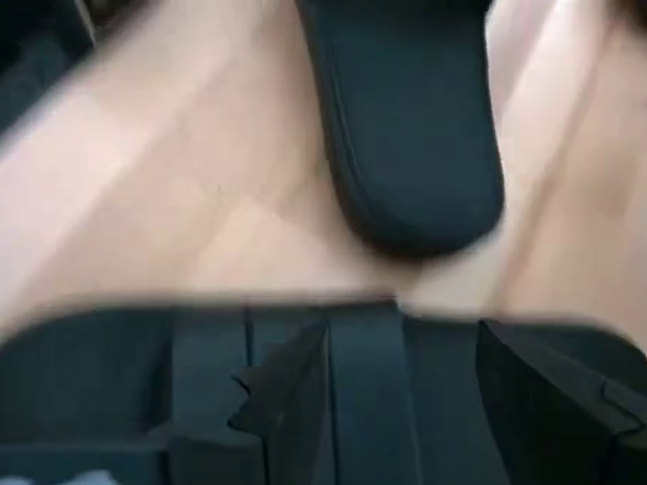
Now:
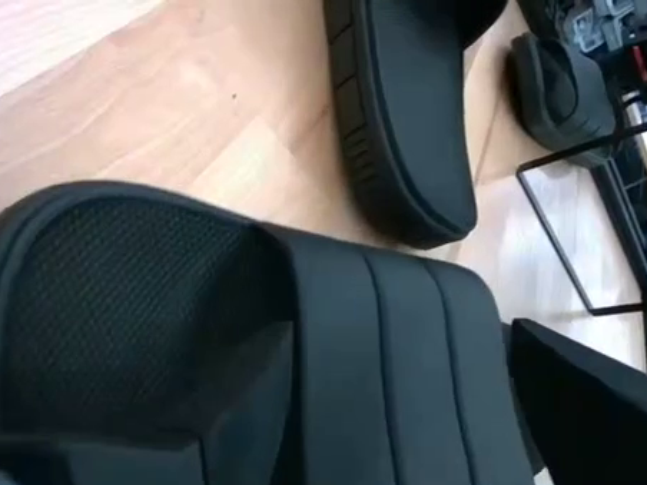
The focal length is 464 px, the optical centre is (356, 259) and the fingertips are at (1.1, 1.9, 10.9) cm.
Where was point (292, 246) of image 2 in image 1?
[176, 332]
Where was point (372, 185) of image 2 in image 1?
[359, 221]
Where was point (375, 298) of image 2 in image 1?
[246, 356]
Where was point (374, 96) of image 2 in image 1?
[338, 135]
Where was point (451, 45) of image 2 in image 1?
[467, 27]
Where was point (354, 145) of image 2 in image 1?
[340, 189]
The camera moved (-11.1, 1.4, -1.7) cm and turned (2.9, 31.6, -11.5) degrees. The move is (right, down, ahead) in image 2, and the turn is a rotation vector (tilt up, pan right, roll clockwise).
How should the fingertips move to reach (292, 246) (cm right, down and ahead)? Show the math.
In image 1: (176, 332)
Lens distortion: small
With the camera's turn undone = (176, 332) rotated by (-2.9, -31.6, 11.5) degrees = (-284, 310)
Shift in x = -284 - 292 = -576 px
Pixels from centre = -284 - 356 = -640 px
Depth = (focal length · move right - pixels from centre · move ahead) / shift = (464 · (-11.1) - (-640) · (-1.7)) / (-576) = (-5150.4 - 1088) / (-576) = -6238.4 / (-576) = 10.8 cm
Right of the camera = (x - centre x) · depth / focal length = (292 - 356) · 10.8 / 464 = -1.5 cm
Down from the camera = (y - centre y) · depth / focal length = (246 - 259) · 10.8 / 464 = -0.3 cm
From the fingertips = (right, down, depth) - fingertips = (-1.5, -0.3, 10.8) - (1.1, 1.9, 10.9) = (-2.6, -2.2, -0.1) cm
Would the fingertips close on that exact spot? no
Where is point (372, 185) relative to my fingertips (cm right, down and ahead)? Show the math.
In image 1: (359, 221)
Lens distortion: small
With the camera's turn undone = (359, 221) rotated by (-2.9, -31.6, 11.5) degrees = (84, 213)
Shift in x = 84 - 372 = -288 px
Pixels from centre = 84 - 356 = -272 px
Depth = (focal length · move right - pixels from centre · move ahead) / shift = (464 · (-11.1) - (-272) · (-1.7)) / (-288) = (-5150.4 - 462.4) / (-288) = -5612.8 / (-288) = 19.5 cm
Right of the camera = (x - centre x) · depth / focal length = (372 - 356) · 19.5 / 464 = 0.7 cm
Down from the camera = (y - centre y) · depth / focal length = (185 - 259) · 19.5 / 464 = -3.1 cm
From the fingertips = (right, down, depth) - fingertips = (0.7, -3.1, 19.5) - (1.1, 1.9, 10.9) = (-0.4, -5.0, 8.6) cm
Would the fingertips close on that exact spot? no
